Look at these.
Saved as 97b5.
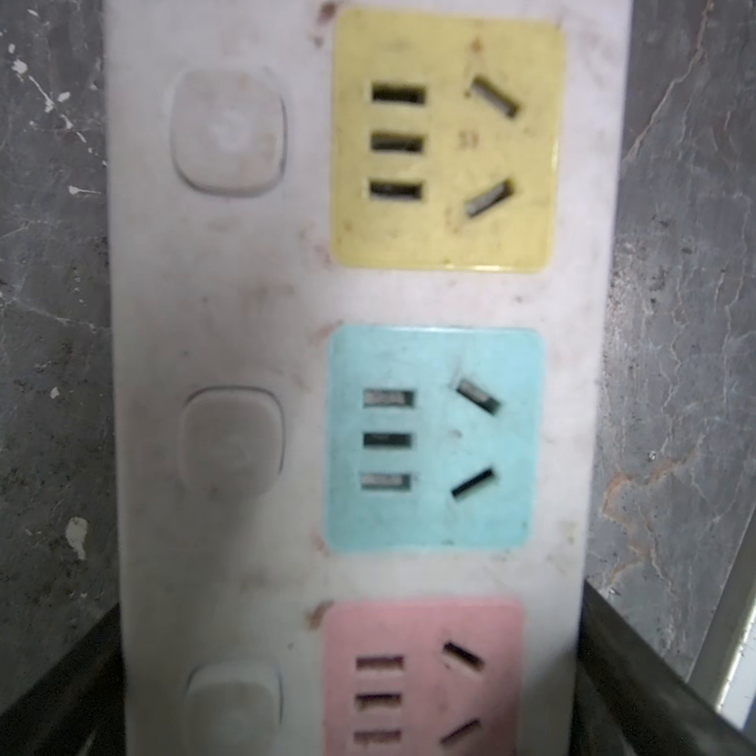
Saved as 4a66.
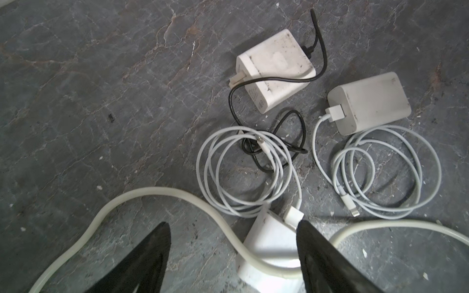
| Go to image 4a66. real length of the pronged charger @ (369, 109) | 0.073 metres. |
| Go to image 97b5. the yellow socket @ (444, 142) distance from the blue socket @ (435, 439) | 0.037 metres. |
